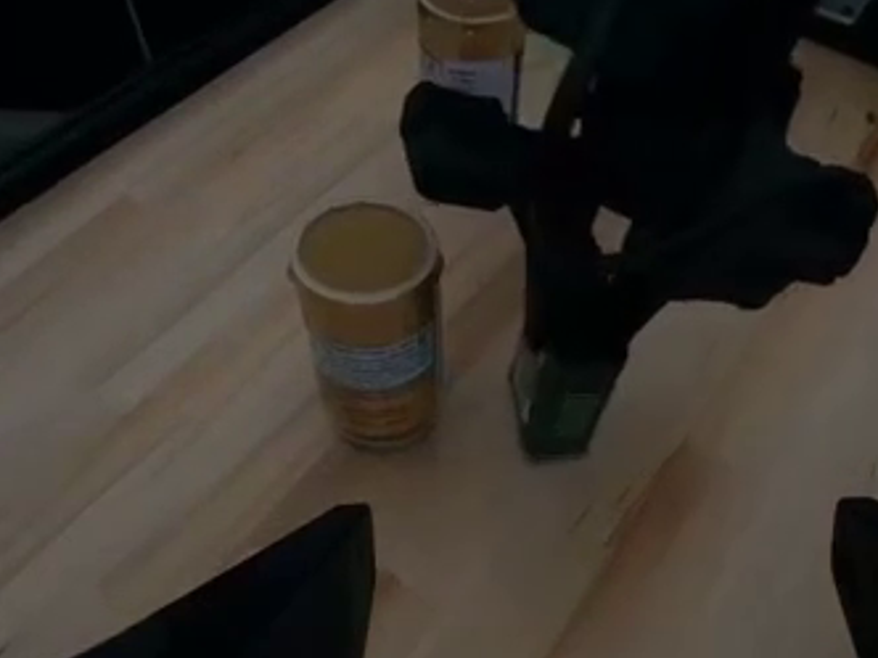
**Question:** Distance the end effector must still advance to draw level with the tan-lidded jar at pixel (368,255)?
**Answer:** 9.5 in

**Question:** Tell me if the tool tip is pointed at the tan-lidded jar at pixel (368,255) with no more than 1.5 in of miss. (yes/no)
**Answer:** no

